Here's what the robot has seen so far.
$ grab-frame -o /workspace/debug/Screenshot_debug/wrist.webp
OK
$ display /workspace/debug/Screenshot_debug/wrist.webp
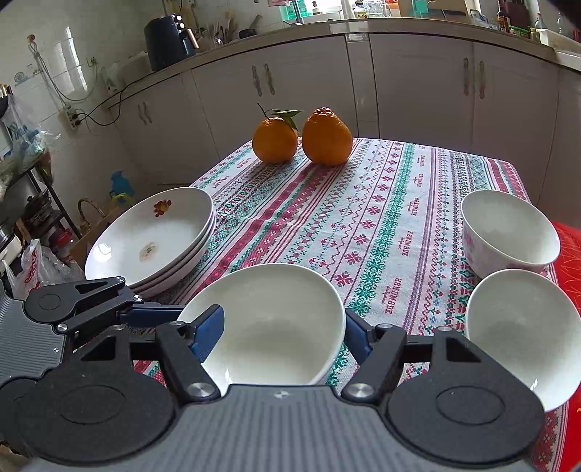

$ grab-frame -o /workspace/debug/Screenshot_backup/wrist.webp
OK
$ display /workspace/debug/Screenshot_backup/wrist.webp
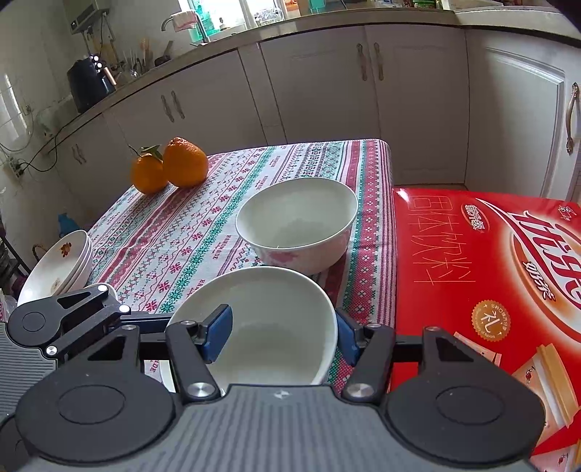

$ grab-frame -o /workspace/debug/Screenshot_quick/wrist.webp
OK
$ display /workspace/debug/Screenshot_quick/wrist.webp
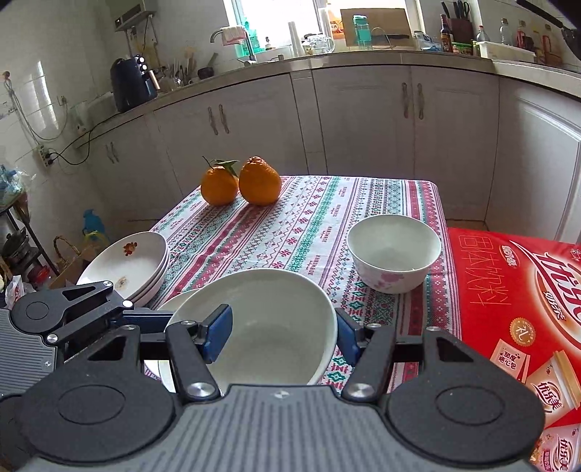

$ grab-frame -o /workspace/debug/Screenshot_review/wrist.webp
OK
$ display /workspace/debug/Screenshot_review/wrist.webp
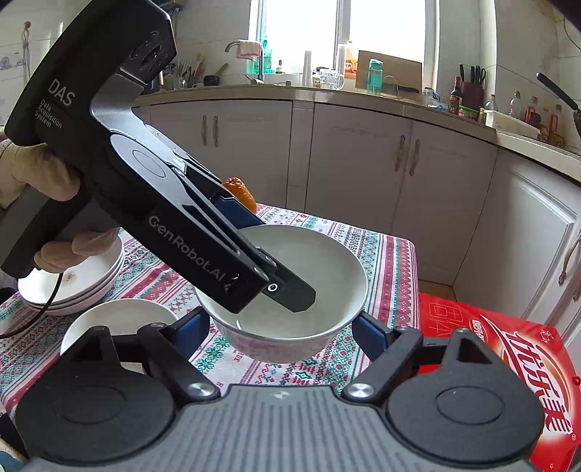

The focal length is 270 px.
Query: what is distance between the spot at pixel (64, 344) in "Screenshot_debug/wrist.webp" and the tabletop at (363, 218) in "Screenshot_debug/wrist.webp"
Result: approximately 306 millimetres
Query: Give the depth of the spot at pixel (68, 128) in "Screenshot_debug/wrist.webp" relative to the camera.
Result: approximately 1183 millimetres
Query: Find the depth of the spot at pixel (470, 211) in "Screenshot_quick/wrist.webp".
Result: approximately 1002 millimetres
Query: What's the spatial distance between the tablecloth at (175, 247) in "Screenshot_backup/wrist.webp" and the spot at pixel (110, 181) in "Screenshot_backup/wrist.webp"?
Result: approximately 1460 millimetres
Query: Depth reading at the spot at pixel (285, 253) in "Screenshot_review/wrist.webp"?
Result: approximately 196 millimetres
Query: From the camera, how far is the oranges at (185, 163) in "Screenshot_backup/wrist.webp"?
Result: approximately 420 millimetres
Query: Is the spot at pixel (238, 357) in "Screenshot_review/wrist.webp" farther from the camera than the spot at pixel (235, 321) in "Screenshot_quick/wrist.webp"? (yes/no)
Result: yes
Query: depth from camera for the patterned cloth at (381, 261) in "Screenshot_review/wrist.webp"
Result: approximately 431 millimetres
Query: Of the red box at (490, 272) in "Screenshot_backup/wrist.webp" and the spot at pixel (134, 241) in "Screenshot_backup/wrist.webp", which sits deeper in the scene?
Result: the spot at pixel (134, 241) in "Screenshot_backup/wrist.webp"
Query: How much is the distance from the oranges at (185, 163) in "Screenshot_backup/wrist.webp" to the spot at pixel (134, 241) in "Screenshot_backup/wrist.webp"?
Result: approximately 154 millimetres
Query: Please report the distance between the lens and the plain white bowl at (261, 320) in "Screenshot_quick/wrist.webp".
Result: approximately 175 millimetres
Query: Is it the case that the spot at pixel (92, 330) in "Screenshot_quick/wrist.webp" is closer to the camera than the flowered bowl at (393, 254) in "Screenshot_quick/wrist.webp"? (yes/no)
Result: yes
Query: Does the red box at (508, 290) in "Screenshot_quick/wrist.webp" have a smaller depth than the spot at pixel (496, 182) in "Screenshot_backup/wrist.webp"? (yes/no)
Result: yes
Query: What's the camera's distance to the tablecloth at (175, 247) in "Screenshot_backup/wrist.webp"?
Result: approximately 336 millimetres
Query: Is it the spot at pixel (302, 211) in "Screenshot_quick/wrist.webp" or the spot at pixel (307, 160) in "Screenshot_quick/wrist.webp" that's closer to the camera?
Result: the spot at pixel (302, 211) in "Screenshot_quick/wrist.webp"
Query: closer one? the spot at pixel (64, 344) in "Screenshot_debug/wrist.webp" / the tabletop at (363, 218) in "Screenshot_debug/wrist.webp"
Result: the spot at pixel (64, 344) in "Screenshot_debug/wrist.webp"
